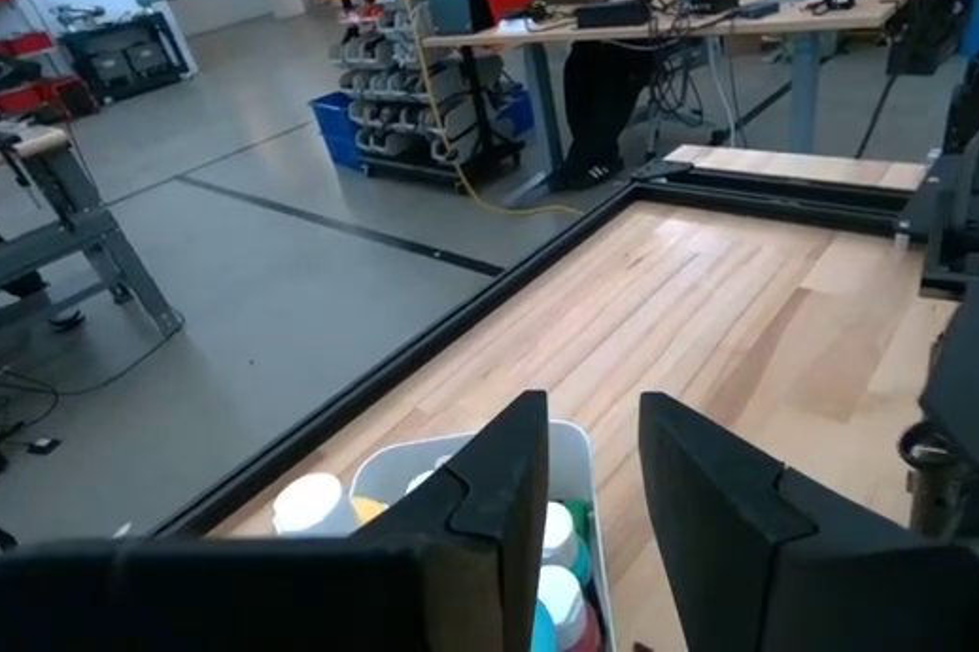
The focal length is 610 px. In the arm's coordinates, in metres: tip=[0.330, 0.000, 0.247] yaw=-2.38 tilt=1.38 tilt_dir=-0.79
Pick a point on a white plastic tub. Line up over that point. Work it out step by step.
White plastic tub: pixel (386, 473)
Spot straight below the gripper: below the picture
Offset right in the picture ≈ -0.126 m
Offset up in the picture ≈ 0.182 m
Picture right, in the arm's axes = (cos(yaw), sin(yaw)) = (cos(-2.38), sin(-2.38)) = (-0.724, -0.690)
Picture up, in the arm's axes = (-sin(yaw), cos(yaw)) = (0.690, -0.724)
Move = offset right * picture right + offset up * picture up = -0.126 * (-0.724, -0.690) + 0.182 * (0.690, -0.724) = (0.217, -0.045) m
Goal = tip + move = (0.330, 0.000) + (0.217, -0.045) = (0.547, -0.045) m
Distance to move = sqrt(0.217^2 + (-0.045)^2) = 0.222 m
Already lined up (within 0.02 m)? 0.222 >= 0.02, so no
